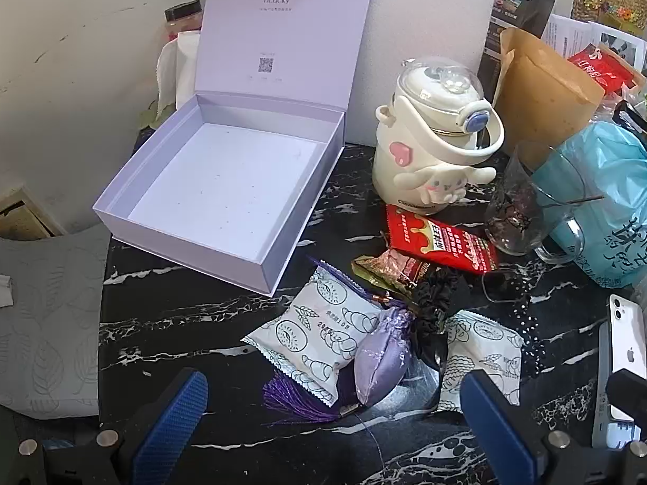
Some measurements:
I need the lavender box located at (219, 194) at the lilac satin sachet. Do I move it left or right in the picture?
(a) right
(b) left
(a) right

Is the lavender box located at (219, 194) positioned nearer to the camera than the lilac satin sachet, or farther away from it? Select closer or farther.
(a) farther
(b) closer
(a) farther

Consider the lilac satin sachet. Is the brown snack pack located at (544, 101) to its right or its left in the image?
(a) right
(b) left
(a) right

Is the lavender box located at (219, 194) down or up from the lilac satin sachet as it appears in the image?
(a) up
(b) down
(a) up

Fingers open to 1.8 centimeters. Is the lilac satin sachet too wide for them?
(a) No
(b) Yes
(b) Yes

Looking from the lavender box located at (219, 194) in the image, is the brown snack pack up or down?
(a) up
(b) down
(a) up

